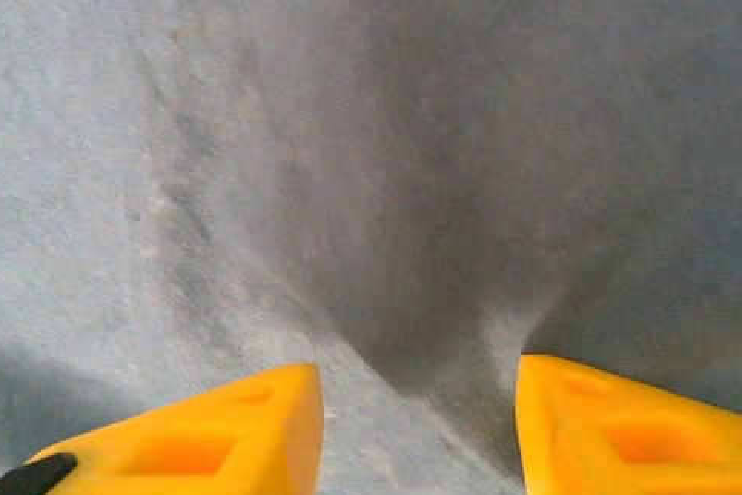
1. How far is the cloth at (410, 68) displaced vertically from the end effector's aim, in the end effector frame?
Should be 47 mm up.
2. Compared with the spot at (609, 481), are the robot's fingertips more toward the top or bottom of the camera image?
The robot's fingertips are closer to the top edge than the spot at (609, 481).
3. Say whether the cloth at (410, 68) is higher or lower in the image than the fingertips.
The cloth at (410, 68) is higher in the image.
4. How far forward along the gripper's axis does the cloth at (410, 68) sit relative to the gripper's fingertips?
Approx. 15 mm.
